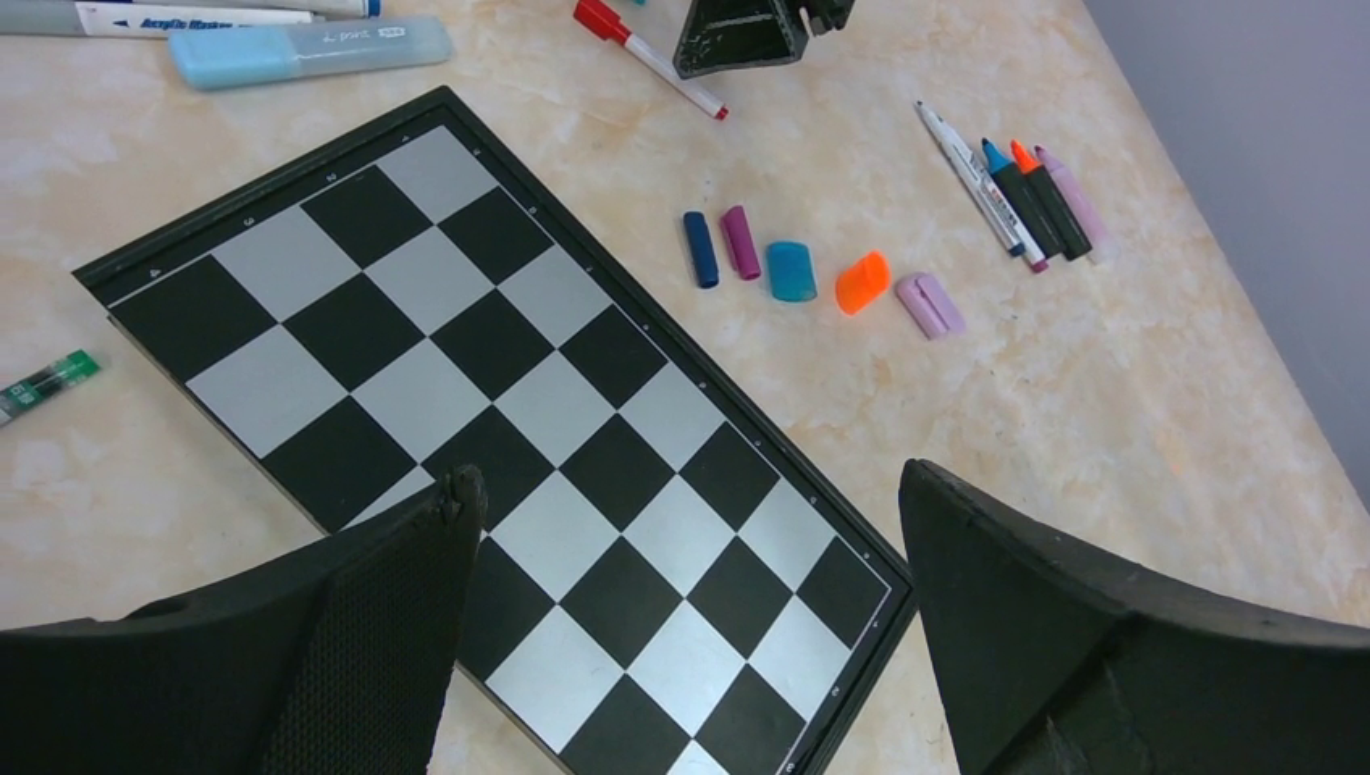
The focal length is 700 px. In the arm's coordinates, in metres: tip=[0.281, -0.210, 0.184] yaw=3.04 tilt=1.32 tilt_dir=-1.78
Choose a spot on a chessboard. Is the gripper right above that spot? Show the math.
Chessboard: at (383, 307)
Where the gripper would land: (559, 573)
Gap right in the picture ≈ -0.077 m
Gap up in the picture ≈ 0.093 m
Picture right, in the arm's axes = (cos(yaw), sin(yaw)) = (cos(3.04), sin(3.04)) = (-0.995, 0.101)
Picture up, in the arm's axes = (-sin(yaw), cos(yaw)) = (-0.101, -0.995)
Move = gap right · picture right + gap up · picture up = -0.077 · (-0.995, 0.101) + 0.093 · (-0.101, -0.995) = (0.067, -0.100) m
New position = tip + move = (0.281, -0.210) + (0.067, -0.100) = (0.348, -0.310) m
Distance to move = √(0.067² + (-0.100)²) = 0.120 m
Lined up (within 0.02 m)? 0.120 ≥ 0.02, so no
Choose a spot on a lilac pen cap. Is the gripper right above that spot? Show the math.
Lilac pen cap: at (739, 241)
Where the gripper would land: (559, 573)
Gap right in the picture ≈ 0.088 m
Gap up in the picture ≈ 0.188 m
Picture right, in the arm's axes = (cos(yaw), sin(yaw)) = (cos(3.04), sin(3.04)) = (-0.995, 0.101)
Picture up, in the arm's axes = (-sin(yaw), cos(yaw)) = (-0.101, -0.995)
Move = gap right · picture right + gap up · picture up = 0.088 · (-0.995, 0.101) + 0.188 · (-0.101, -0.995) = (-0.107, -0.178) m
New position = tip + move = (0.281, -0.210) + (-0.107, -0.178) = (0.174, -0.388) m
Distance to move = √((-0.107)² + (-0.178)²) = 0.208 m
Lined up (within 0.02 m)? 0.208 ≥ 0.02, so no
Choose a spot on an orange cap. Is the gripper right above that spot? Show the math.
Orange cap: at (863, 281)
Where the gripper would land: (559, 573)
Gap right in the picture ≈ 0.158 m
Gap up in the picture ≈ 0.172 m
Picture right, in the arm's axes = (cos(yaw), sin(yaw)) = (cos(3.04), sin(3.04)) = (-0.995, 0.101)
Picture up, in the arm's axes = (-sin(yaw), cos(yaw)) = (-0.101, -0.995)
Move = gap right · picture right + gap up · picture up = 0.158 · (-0.995, 0.101) + 0.172 · (-0.101, -0.995) = (-0.175, -0.155) m
New position = tip + move = (0.281, -0.210) + (-0.175, -0.155) = (0.106, -0.365) m
Distance to move = √((-0.175)² + (-0.155)²) = 0.234 m
Lined up (within 0.02 m)? 0.234 ≥ 0.02, so no
